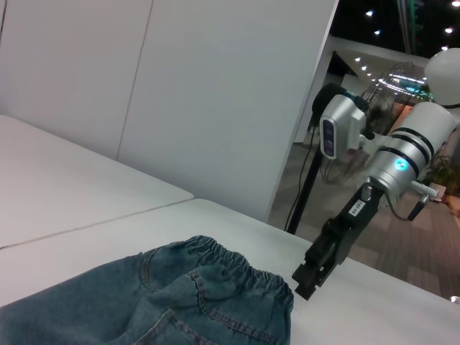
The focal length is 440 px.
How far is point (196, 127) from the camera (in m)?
0.946
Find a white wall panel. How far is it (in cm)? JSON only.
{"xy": [216, 94], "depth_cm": 92.4}
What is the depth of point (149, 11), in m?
0.968
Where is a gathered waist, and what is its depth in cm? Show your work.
Pixel: (237, 276)
Edge pixels: (235, 279), (246, 259)
Span in pixels = √((246 − 235)² + (279 − 259)²) = 23 px
True span ≈ 2.6 cm
Depth = focal length × true span ÷ span in pixels = 440 × 2.6 ÷ 23 = 49.7 cm
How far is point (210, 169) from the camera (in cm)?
94.2
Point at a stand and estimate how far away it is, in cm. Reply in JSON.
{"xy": [307, 188], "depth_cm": 172.5}
